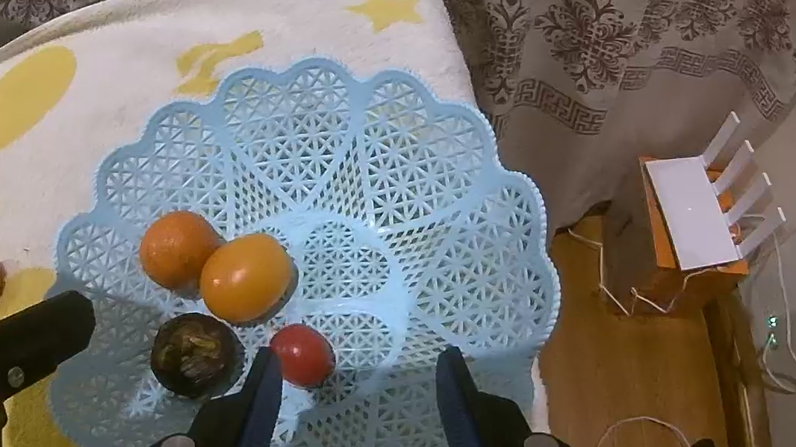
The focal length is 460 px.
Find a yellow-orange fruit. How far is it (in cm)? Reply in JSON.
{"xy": [245, 277], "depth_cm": 19.2}
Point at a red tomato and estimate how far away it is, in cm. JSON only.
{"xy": [302, 352], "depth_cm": 18.2}
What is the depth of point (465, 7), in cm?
47.5
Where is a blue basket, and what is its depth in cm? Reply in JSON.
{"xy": [398, 175], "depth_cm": 21.9}
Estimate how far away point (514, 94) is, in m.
0.51
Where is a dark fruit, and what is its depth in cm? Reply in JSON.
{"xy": [196, 354], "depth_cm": 18.4}
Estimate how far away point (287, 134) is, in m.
0.23
